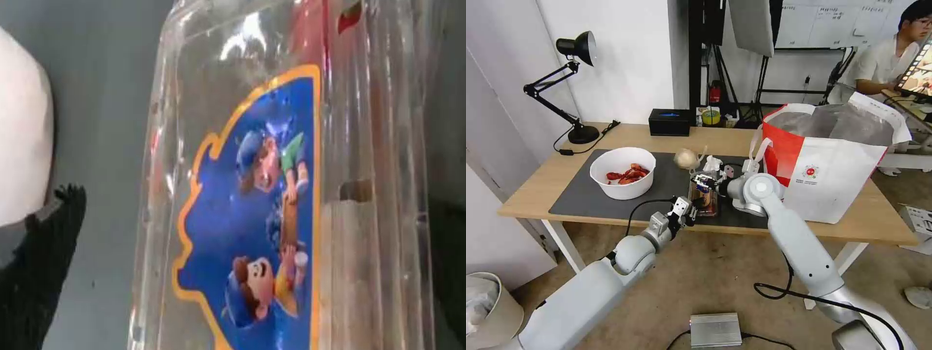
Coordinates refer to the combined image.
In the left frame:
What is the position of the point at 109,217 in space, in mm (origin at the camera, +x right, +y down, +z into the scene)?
(-73, 19, 213)

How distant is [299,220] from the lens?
0.349 feet

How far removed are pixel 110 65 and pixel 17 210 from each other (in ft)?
0.31

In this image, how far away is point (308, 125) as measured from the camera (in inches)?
4.37

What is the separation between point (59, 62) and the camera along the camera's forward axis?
294 millimetres

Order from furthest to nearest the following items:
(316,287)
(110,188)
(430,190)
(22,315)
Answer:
(110,188) → (430,190) → (316,287) → (22,315)

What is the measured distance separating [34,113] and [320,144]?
230 mm

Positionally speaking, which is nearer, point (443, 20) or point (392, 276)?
point (392, 276)

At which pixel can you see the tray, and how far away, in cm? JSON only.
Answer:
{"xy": [295, 216], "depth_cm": 10.7}

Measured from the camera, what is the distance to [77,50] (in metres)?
0.28

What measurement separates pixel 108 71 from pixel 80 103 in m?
0.03

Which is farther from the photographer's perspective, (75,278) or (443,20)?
(75,278)

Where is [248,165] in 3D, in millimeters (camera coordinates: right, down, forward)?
(5, -2, 122)

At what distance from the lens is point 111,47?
250 millimetres

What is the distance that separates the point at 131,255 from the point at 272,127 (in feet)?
0.36

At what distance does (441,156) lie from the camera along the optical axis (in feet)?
0.40

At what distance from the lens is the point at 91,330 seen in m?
0.20

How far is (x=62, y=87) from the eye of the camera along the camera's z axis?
28.3cm
